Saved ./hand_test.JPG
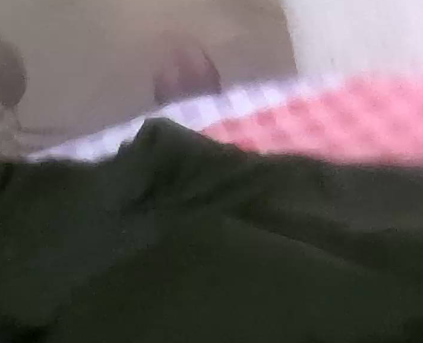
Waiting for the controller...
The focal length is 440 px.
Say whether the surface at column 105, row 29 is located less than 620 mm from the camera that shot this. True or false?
True
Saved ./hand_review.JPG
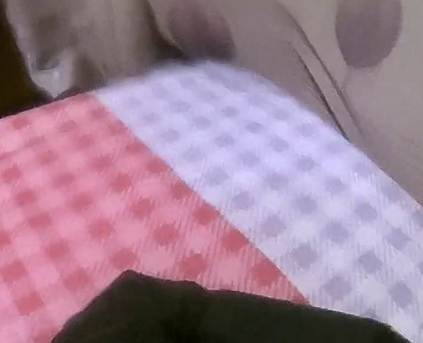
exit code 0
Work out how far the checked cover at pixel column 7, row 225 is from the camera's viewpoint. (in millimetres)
About 236 mm.
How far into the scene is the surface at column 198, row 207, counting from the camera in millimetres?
I'd say 251 mm.
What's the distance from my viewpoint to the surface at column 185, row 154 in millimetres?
Maybe 290 mm.
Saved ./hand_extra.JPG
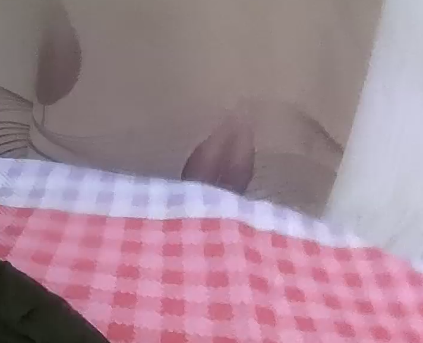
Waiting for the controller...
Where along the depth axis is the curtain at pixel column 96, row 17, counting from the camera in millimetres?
Somewhere near 292 mm.
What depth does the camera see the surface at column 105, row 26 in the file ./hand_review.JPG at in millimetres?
Its depth is about 415 mm.
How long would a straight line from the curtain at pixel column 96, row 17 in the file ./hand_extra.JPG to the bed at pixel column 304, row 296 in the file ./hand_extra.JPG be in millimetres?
Roughly 227 mm in a straight line.
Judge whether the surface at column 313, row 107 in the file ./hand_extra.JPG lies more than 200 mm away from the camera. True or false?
True
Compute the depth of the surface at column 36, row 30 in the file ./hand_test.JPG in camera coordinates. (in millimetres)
Somewhere near 273 mm.
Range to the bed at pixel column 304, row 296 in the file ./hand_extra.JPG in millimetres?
Approximately 254 mm.
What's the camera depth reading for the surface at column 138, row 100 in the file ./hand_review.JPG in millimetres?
I'd estimate 340 mm.
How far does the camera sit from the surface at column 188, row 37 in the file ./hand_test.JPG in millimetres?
That's 298 mm.
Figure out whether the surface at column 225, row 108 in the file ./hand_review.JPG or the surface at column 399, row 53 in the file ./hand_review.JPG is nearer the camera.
It looks like the surface at column 399, row 53 in the file ./hand_review.JPG is nearer.
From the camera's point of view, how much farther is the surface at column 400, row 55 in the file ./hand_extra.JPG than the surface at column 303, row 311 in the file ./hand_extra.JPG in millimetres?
The surface at column 400, row 55 in the file ./hand_extra.JPG sits 79 mm further back.
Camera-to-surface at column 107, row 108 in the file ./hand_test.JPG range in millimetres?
It's roughly 314 mm from the lens.
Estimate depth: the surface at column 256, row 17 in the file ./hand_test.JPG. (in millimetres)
Somewhere near 300 mm.
